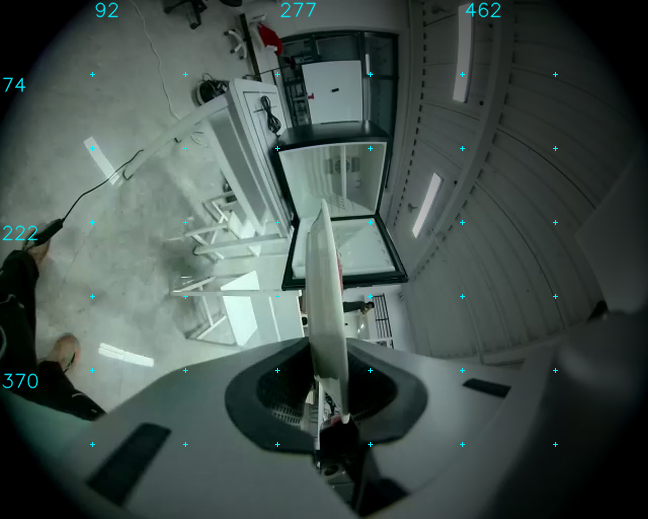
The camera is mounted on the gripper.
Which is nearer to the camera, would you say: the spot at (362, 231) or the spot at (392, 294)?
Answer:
spot at (362, 231)
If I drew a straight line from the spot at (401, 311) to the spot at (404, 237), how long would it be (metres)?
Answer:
2.01
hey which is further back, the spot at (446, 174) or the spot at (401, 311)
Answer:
spot at (401, 311)
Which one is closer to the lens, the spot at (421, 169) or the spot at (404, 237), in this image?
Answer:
spot at (421, 169)
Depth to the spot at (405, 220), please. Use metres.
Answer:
3.74
